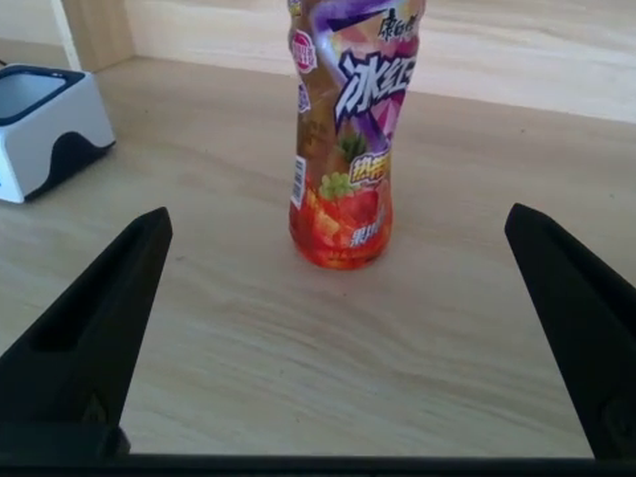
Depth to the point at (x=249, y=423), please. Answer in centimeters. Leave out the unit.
21.8
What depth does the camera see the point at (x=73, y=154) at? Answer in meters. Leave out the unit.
0.354
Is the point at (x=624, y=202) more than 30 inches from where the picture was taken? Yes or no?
no
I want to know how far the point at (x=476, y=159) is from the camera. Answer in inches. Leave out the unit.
15.8
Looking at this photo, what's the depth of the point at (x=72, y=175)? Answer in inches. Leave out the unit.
14.6
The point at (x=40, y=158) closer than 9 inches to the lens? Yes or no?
no
